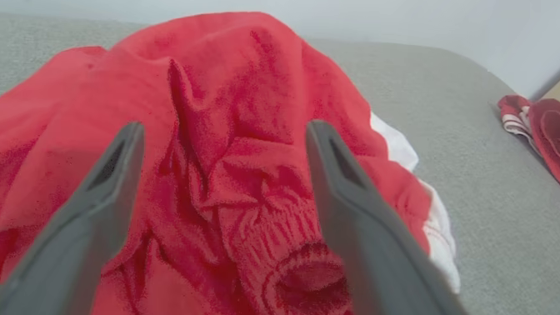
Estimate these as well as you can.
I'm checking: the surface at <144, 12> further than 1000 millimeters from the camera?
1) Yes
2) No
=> 2
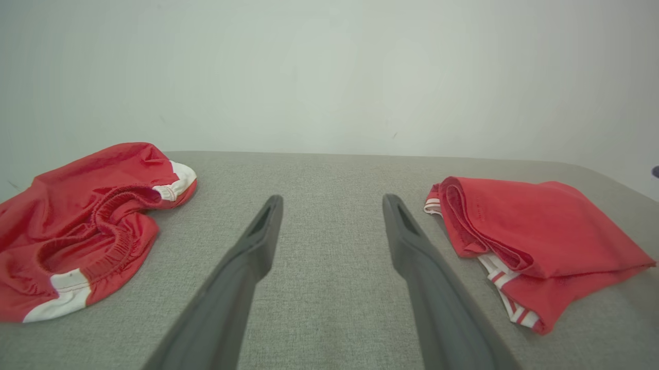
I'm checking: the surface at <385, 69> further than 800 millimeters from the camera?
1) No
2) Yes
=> 1
